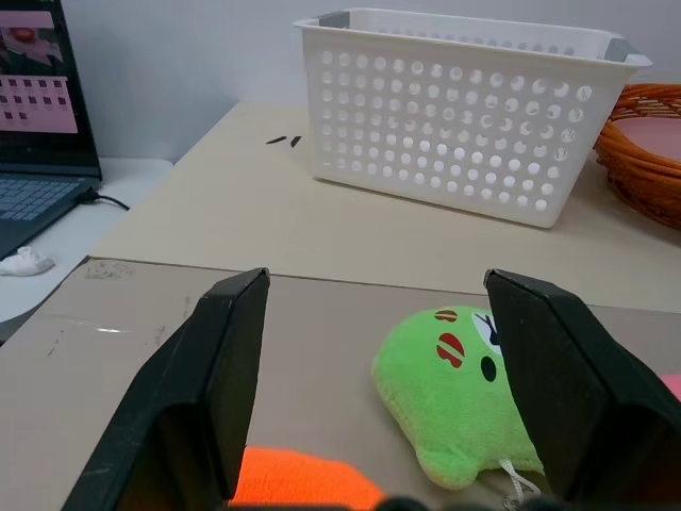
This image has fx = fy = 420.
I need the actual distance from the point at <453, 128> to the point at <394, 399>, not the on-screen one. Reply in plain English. The straight-line distance between the point at <453, 128> and the point at <394, 399> is 23 centimetres.
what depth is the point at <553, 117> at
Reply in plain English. The picture puts the point at <553, 117> at a depth of 30 centimetres.
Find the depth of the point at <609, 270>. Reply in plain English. Relative to the camera, the point at <609, 270> sits at a depth of 31 centimetres.
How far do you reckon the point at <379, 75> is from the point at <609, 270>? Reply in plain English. The direct distance between the point at <379, 75> and the point at <609, 270> works out to 23 centimetres.
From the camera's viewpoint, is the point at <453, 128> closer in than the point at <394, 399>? No.
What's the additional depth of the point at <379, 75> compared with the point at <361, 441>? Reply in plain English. The range offset of the point at <379, 75> beyond the point at <361, 441> is 14 centimetres.
